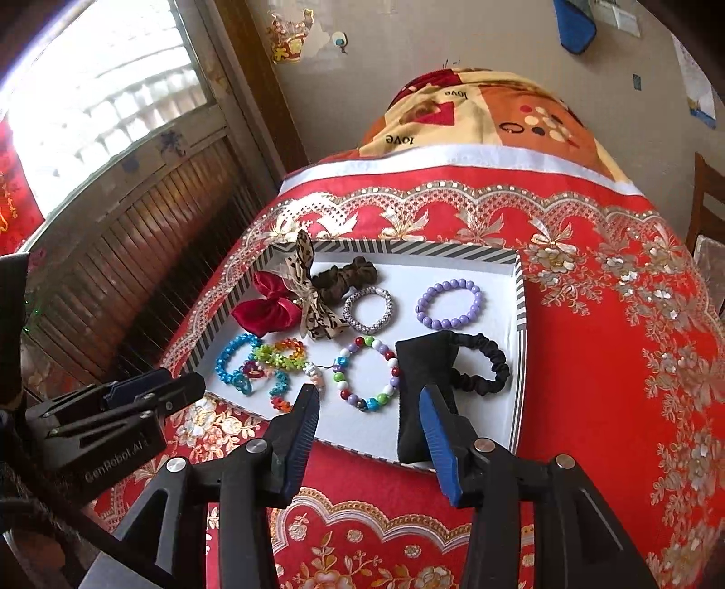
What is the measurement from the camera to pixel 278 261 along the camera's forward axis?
388 mm

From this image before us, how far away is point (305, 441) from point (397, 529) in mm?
139

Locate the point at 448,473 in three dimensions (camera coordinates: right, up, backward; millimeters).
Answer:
(25, -46, -72)

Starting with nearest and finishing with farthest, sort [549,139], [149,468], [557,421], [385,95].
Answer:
[557,421]
[149,468]
[549,139]
[385,95]

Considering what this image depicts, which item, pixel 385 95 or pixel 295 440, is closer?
pixel 295 440

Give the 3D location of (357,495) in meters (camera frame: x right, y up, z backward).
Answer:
(-0.006, -0.135, -0.187)

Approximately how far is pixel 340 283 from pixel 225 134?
1.864ft

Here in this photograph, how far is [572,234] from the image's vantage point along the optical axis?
29.8cm

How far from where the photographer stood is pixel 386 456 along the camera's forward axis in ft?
0.661

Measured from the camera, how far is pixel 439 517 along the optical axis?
0.162m

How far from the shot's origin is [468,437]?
0.082 metres

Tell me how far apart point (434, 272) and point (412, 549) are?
27.8 cm

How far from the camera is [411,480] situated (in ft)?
0.610

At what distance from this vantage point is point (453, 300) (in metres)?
0.280

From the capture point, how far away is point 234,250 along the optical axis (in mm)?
475

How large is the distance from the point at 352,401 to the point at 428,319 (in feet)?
0.346

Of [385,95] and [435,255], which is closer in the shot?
[435,255]
